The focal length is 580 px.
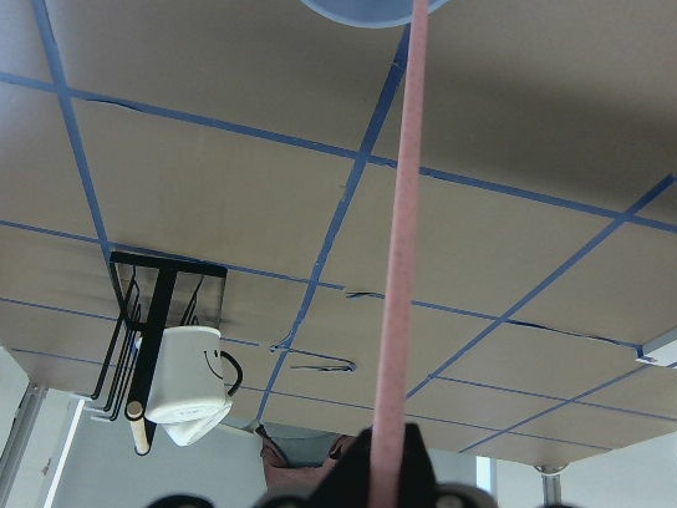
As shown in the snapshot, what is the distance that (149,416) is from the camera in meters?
0.61

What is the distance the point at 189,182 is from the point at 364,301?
0.28 m

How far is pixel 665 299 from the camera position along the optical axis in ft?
2.05

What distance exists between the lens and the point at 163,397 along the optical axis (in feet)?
1.97

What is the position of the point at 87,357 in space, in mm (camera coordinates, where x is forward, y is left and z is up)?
(1018, 440, -183)

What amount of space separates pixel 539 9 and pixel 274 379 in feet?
2.62

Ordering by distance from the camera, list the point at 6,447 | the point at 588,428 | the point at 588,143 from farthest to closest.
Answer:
1. the point at 6,447
2. the point at 588,428
3. the point at 588,143

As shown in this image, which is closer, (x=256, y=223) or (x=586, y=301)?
(x=256, y=223)

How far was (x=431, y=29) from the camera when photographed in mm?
360

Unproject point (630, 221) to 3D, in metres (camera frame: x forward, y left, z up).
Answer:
(0.510, -0.257, 0.029)

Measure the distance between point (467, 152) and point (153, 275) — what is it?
408 mm

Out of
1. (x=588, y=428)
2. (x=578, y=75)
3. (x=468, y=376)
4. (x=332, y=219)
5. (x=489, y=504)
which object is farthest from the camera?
(x=588, y=428)

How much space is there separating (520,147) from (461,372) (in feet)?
1.71

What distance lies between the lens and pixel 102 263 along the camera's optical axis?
690 mm

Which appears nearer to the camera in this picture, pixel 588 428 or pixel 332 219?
pixel 332 219

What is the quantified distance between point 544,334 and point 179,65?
0.55 meters

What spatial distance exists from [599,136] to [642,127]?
29 millimetres

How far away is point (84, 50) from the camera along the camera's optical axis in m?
0.41

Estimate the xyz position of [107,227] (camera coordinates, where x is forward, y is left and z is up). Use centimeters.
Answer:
(61.5, 24.5, 2.8)

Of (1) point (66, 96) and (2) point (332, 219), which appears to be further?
(2) point (332, 219)

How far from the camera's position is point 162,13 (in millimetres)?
371

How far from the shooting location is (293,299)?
0.73 meters

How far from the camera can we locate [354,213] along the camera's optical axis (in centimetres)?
54.7
